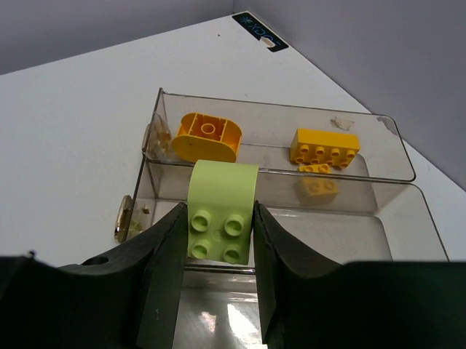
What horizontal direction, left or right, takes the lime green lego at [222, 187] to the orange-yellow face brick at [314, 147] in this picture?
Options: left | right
right
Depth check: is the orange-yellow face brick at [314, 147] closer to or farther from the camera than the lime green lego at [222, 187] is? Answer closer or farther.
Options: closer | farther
farther
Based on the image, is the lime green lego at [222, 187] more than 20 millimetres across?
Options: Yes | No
Yes
